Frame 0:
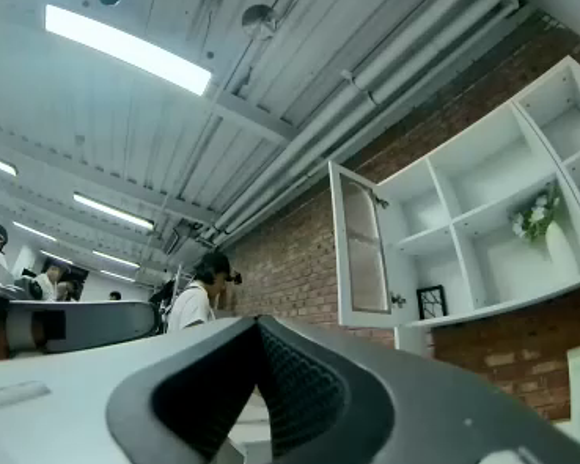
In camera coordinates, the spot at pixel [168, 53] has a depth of 40 in.
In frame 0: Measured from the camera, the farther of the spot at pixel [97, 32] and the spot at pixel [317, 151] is the spot at pixel [317, 151].
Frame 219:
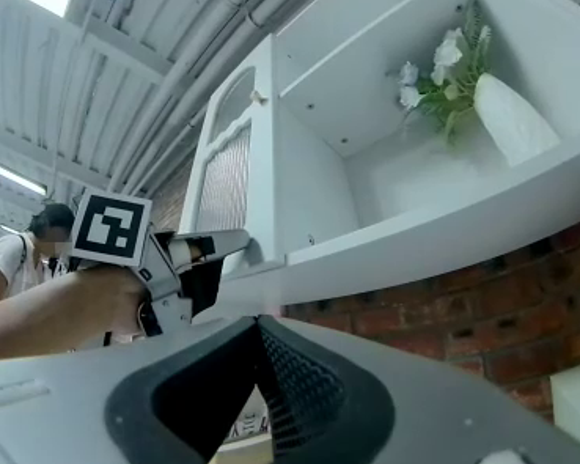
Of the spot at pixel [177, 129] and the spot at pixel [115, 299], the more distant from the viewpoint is the spot at pixel [177, 129].
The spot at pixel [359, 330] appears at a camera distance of 19 in.
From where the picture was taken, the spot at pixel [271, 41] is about 20 in away.
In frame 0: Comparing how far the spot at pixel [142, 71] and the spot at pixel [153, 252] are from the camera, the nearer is the spot at pixel [142, 71].
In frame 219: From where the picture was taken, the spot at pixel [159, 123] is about 58 in away.
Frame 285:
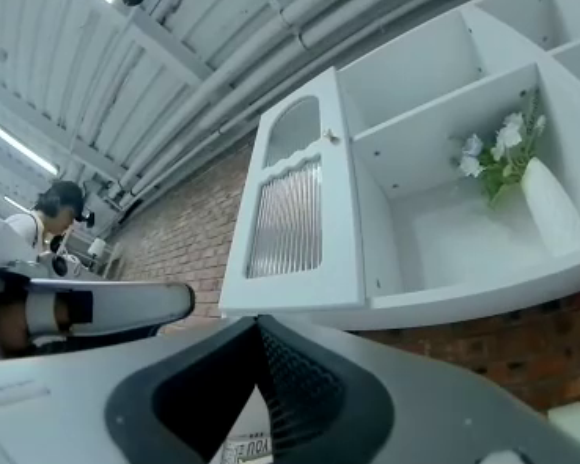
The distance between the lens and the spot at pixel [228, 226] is 47 in.
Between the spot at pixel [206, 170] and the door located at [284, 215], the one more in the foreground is the door located at [284, 215].
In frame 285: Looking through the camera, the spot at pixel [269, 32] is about 37 in away.
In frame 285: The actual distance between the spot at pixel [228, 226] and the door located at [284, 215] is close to 30 in.
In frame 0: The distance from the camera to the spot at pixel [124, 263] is 154 in.
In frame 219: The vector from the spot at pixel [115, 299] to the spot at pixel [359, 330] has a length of 18 in.
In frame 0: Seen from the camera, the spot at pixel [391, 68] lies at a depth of 46 in.
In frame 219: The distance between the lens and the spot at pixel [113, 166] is 89 in.
